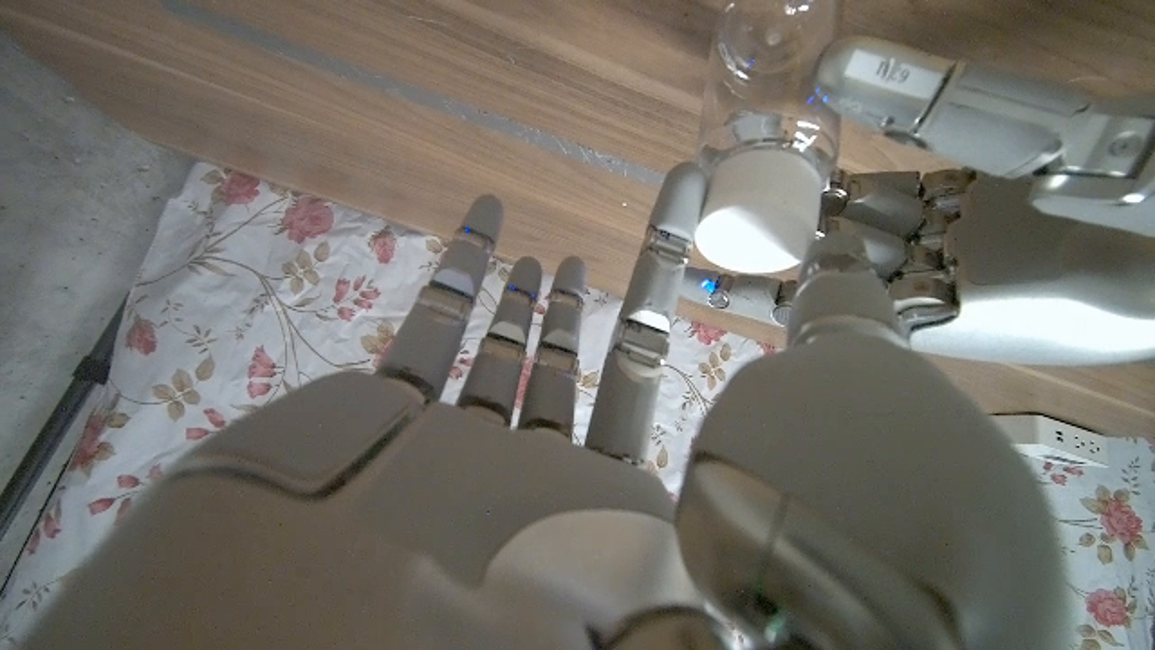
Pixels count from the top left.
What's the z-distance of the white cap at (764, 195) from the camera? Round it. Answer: 14 cm
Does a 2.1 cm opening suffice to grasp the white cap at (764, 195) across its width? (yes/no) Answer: no
